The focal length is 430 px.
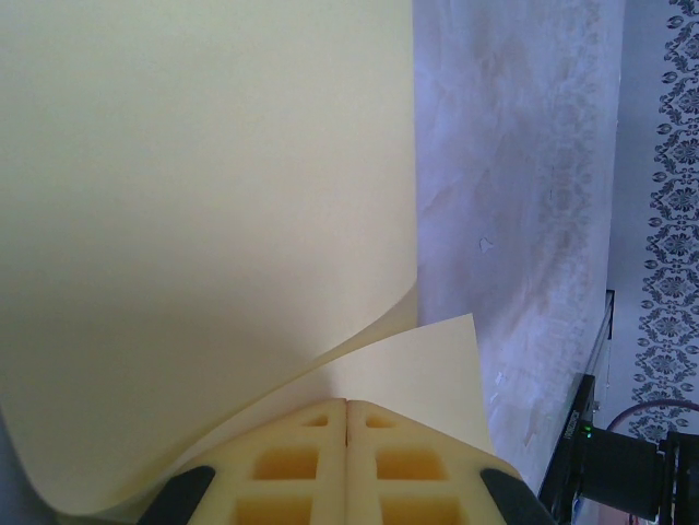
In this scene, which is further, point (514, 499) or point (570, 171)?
point (570, 171)

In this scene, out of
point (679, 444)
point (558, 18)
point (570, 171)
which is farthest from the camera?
point (679, 444)

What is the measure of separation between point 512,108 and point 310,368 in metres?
0.156

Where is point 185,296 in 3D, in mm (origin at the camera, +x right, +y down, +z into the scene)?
(-25, 5, 69)

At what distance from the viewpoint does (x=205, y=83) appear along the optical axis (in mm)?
68

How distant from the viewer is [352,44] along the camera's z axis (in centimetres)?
9.6

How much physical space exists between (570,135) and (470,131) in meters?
0.180

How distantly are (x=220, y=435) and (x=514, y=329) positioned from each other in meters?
0.185

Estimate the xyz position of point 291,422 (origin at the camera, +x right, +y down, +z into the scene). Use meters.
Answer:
(-0.010, 0.029, 0.080)

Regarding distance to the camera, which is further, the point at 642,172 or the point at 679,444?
the point at 642,172

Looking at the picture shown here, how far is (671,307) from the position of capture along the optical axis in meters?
0.582

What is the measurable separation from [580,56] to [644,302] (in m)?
0.446

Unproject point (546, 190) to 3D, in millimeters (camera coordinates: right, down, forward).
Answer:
(120, -44, 250)

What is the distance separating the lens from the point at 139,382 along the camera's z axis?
6.4 centimetres

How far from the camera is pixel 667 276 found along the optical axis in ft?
1.880

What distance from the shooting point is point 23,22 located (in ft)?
0.160

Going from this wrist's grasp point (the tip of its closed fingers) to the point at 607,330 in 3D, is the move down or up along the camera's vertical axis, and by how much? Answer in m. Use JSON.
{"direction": "down", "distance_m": 0.058}

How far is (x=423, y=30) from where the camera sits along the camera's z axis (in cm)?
12.1

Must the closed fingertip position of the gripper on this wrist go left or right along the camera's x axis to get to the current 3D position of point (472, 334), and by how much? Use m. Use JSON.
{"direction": "right", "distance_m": 0.047}

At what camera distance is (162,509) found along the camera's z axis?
5.5cm

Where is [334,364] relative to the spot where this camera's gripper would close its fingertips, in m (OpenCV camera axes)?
(-0.003, -0.012, 0.005)

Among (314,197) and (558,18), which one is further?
(558,18)

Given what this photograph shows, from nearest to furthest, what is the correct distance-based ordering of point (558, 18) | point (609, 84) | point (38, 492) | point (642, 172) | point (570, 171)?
point (38, 492)
point (558, 18)
point (570, 171)
point (609, 84)
point (642, 172)

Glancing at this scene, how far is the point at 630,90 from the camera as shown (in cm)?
53.3

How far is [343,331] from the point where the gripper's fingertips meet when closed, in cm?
2.1

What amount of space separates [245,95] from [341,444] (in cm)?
6.2
